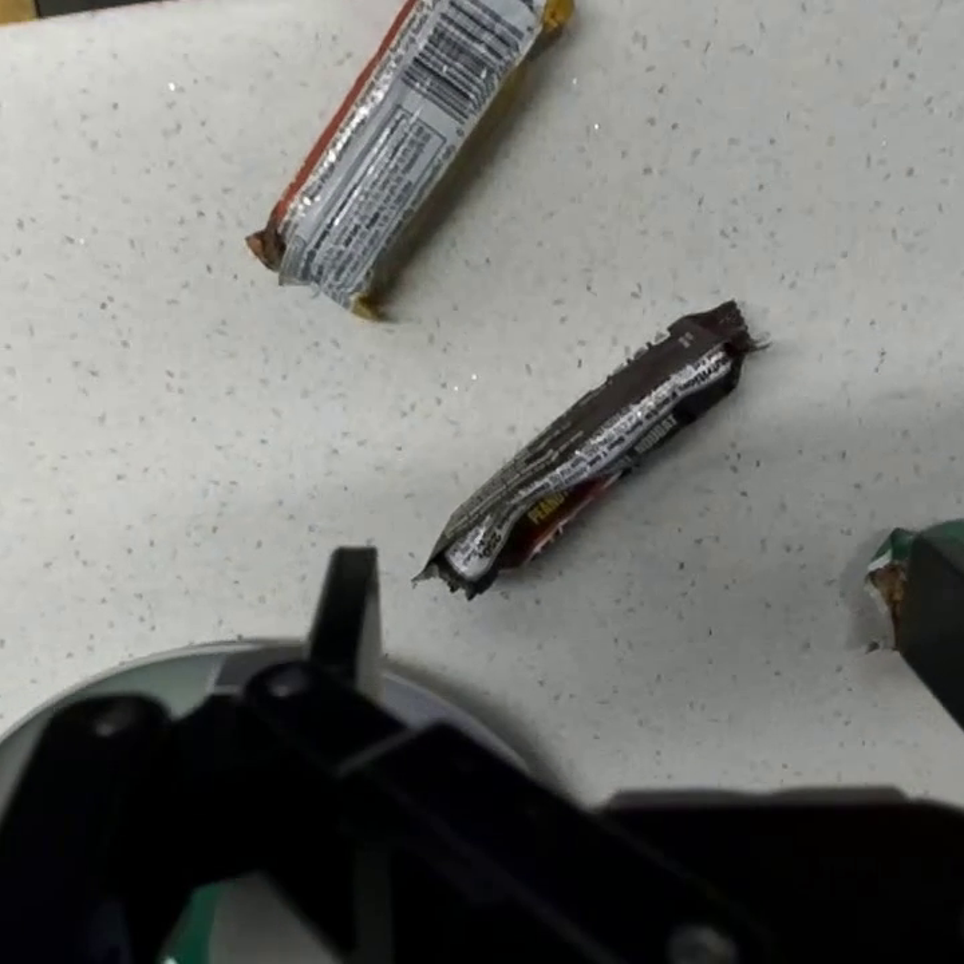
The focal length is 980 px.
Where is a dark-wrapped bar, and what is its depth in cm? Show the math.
Position in the image: (591, 450)
Edge pixels: (436, 579), (745, 320)
Size in the image = √((745 − 436)² + (579 − 320)²) = 403 px
Physical size ≈ 13.5 cm
Distance from the camera = focal length × physical size / size in the image = 980 × 13.5 / 403 = 32.8 cm
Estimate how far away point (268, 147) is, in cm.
32.0
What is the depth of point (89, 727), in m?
0.106
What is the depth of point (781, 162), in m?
0.321
